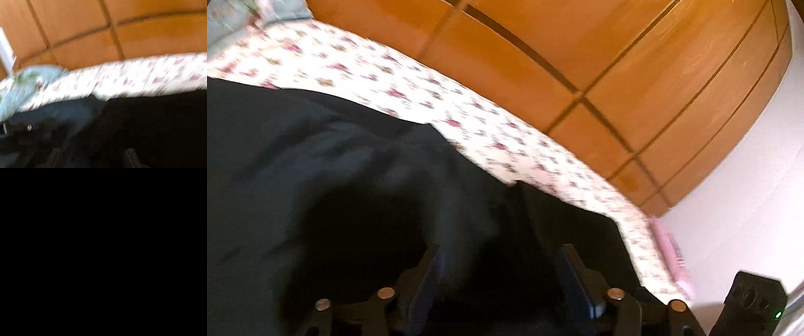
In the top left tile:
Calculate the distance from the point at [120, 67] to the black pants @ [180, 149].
That's roughly 404 millimetres.
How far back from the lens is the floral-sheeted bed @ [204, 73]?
That's 316 millimetres.
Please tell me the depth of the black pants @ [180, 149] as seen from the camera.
Depth: 155 millimetres.
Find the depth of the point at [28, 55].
Looks like 916 millimetres.
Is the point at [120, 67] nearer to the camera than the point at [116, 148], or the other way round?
The point at [116, 148] is nearer.
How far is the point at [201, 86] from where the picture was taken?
It's 277 millimetres away.
